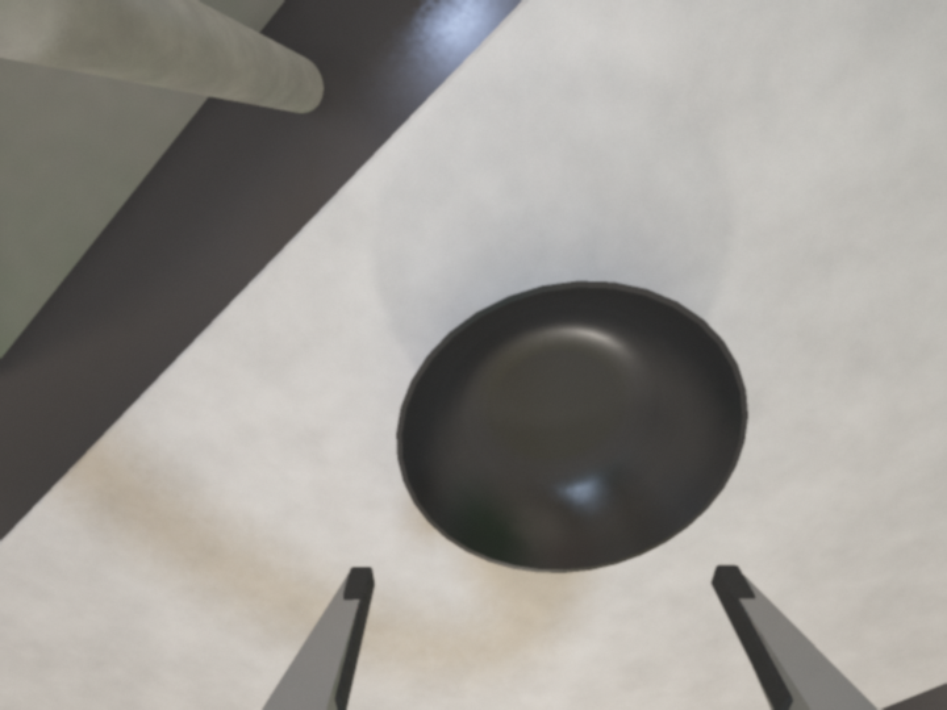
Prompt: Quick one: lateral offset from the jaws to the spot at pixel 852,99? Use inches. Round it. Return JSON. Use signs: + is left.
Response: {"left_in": -6}

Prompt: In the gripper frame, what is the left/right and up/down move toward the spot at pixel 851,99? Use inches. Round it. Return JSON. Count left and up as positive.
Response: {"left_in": -6, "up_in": 5}

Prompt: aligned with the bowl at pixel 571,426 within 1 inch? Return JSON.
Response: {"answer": false}

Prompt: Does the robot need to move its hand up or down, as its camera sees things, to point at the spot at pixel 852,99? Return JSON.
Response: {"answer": "up"}

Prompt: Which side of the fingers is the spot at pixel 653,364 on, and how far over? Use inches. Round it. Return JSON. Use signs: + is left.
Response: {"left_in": -3}

